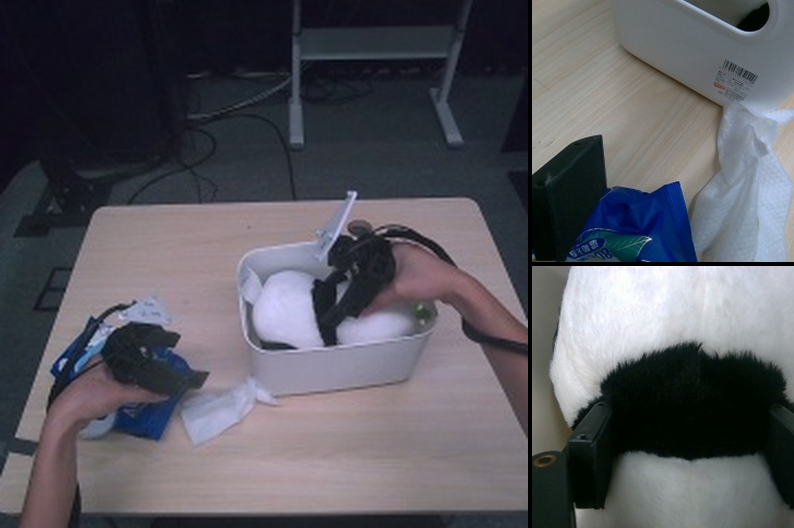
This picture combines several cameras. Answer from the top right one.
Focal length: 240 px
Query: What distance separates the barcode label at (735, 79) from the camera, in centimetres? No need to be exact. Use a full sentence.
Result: The distance between the lens and the barcode label at (735, 79) is 17 centimetres.
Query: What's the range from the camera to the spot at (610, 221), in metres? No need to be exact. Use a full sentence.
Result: Relative to the camera, the spot at (610, 221) sits at a depth of 0.12 metres.
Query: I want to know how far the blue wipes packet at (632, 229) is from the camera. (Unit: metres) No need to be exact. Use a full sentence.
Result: From where the picture was taken, the blue wipes packet at (632, 229) is about 0.11 metres away.
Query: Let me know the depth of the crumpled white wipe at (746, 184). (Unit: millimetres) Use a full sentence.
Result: The camera sees the crumpled white wipe at (746, 184) at a depth of 167 millimetres.
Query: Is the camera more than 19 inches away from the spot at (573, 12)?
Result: no
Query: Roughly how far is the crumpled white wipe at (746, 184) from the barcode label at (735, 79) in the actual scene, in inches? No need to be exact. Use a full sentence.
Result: The straight-line distance between the crumpled white wipe at (746, 184) and the barcode label at (735, 79) is 3 inches.
